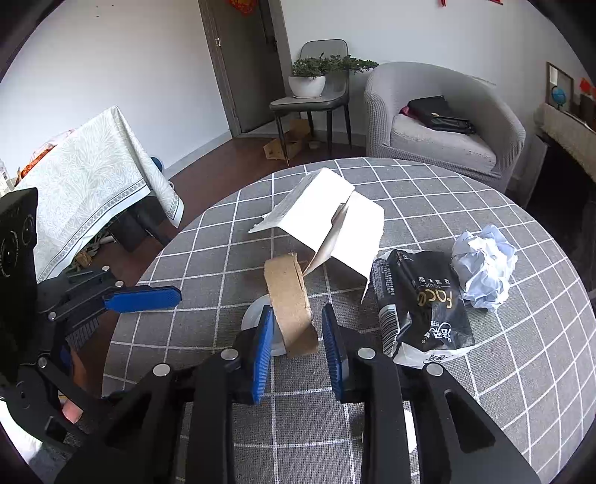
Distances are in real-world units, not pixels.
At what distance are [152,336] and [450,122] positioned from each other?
1.184 meters

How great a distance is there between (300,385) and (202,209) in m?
1.300

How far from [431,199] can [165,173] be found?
2.072 meters

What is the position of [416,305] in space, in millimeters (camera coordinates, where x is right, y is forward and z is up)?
(66, 112, -30)

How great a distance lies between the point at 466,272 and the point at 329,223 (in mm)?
96

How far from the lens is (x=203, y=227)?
0.225 metres

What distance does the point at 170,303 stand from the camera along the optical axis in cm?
14.7

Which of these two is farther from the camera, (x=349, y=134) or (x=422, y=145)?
(x=349, y=134)

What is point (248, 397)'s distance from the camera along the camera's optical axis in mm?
64

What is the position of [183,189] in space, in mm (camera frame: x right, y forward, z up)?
(-842, 1497, 453)

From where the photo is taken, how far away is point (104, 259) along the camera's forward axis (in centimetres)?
110.8

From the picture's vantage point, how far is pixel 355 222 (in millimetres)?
147

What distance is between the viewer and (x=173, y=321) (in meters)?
0.154

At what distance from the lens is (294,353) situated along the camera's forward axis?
0.375ft

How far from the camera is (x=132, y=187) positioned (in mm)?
482

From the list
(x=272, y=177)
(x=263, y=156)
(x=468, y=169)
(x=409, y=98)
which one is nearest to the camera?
(x=272, y=177)

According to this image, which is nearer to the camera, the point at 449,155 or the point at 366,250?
the point at 366,250
